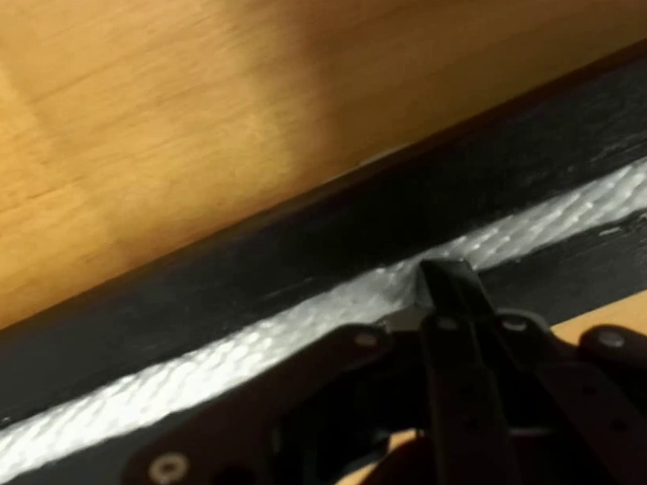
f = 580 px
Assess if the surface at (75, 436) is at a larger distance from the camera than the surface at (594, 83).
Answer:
yes
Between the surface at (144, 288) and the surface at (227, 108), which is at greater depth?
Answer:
surface at (227, 108)
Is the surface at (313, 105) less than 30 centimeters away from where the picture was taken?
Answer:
yes
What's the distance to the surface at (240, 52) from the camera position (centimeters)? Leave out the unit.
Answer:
19.8
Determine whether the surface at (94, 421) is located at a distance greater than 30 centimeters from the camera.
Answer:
no
